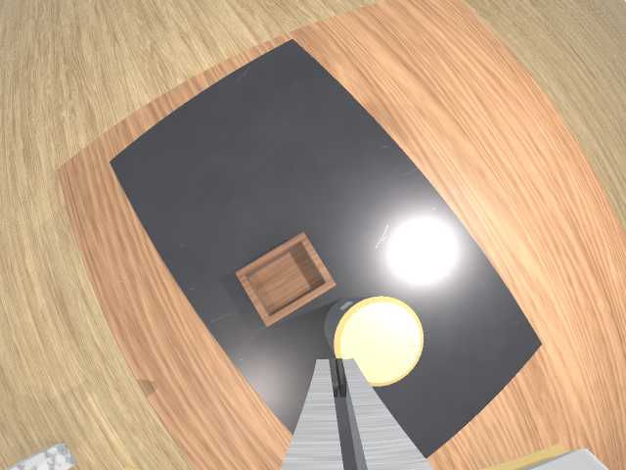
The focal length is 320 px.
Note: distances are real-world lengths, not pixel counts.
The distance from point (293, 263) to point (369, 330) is 14.0cm.
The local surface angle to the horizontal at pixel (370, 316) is 0°.
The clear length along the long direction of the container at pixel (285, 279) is 6.5cm.
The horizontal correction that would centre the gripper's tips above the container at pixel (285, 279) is 5.3cm.
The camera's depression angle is 80°.
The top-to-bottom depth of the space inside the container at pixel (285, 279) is 2.4cm.
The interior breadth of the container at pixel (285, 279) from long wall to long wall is 4.7cm.
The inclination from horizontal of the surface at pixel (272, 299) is 0°.
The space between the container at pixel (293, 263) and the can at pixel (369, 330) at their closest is 1.6cm.
